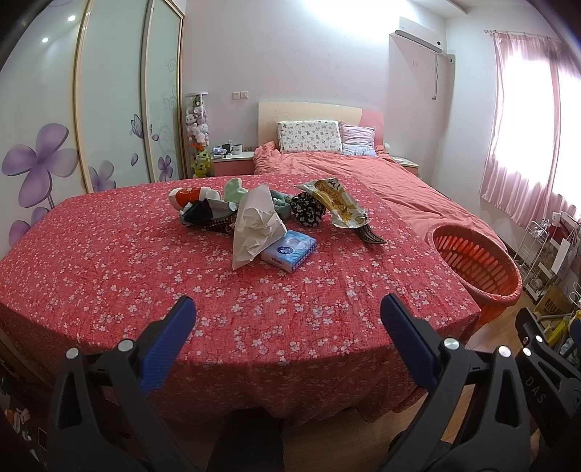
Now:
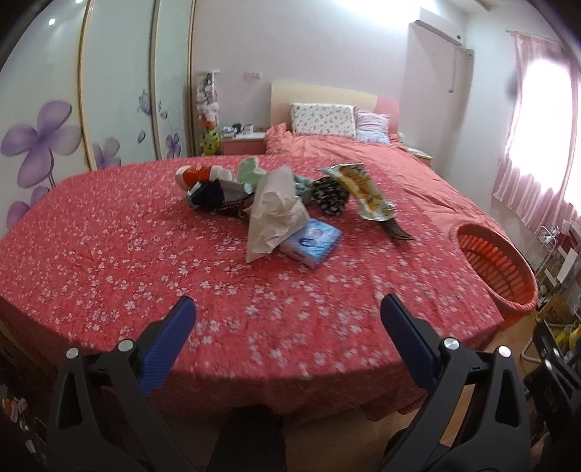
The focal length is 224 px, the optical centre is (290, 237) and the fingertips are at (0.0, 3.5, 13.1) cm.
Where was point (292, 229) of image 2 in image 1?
[271, 239]
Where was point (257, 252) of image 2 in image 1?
[241, 260]
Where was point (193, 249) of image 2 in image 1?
[186, 261]
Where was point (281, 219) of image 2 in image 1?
[260, 231]
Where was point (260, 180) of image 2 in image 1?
[242, 198]
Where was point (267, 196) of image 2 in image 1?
[248, 212]
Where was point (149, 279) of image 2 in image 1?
[148, 286]
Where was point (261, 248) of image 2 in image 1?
[244, 257]
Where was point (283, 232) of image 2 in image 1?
[262, 242]
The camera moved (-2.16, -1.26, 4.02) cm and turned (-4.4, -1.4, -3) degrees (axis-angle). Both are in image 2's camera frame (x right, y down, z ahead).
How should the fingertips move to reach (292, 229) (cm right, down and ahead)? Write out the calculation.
Match in image 1: (271, 239)
Lens distortion: small
Corrected for the turn = (271, 239) rotated by (4.4, 1.4, 3) degrees = (277, 221)
Parallax in x = 277 − 292 = -15 px
Pixels from centre = 277 − 290 = -13 px
Depth = (focal length × move right − pixels from centre × move ahead) ÷ parallax = (224 × (-2.16) − (-13) × 4.02) ÷ (-15) = (-483.84 − (-52.26)) ÷ (-15) = -431.58 ÷ (-15) = 28.8 cm
Right of the camera = (x − centre x) × depth ÷ focal length = (292 − 290) × 28.8 ÷ 224 = 0.3 cm
Down from the camera = (y − centre y) × depth ÷ focal length = (229 − 237) × 28.8 ÷ 224 = -1.0 cm
Offset = (right, down, depth) − fingertips = (0.3, -1.0, 28.8) − (0.0, 3.5, 13.1) = (0.3, -4.5, 15.7) cm
Between the fingers? no
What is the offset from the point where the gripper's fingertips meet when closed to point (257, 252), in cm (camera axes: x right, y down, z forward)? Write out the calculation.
Match in image 1: (241, 260)
Lens distortion: too large to triangulate
Depth by eye ≈ 26.7 cm
Right of the camera = (x − centre x) × depth ÷ focal length = (257 − 290) × 26.7 ÷ 224 = -3.9 cm
Down from the camera = (y − centre y) × depth ÷ focal length = (252 − 237) × 26.7 ÷ 224 = 1.8 cm
Offset = (right, down, depth) − fingertips = (-3.9, 1.8, 26.7) − (0.0, 3.5, 13.1) = (-3.9, -1.7, 13.6) cm
Between the fingers? no
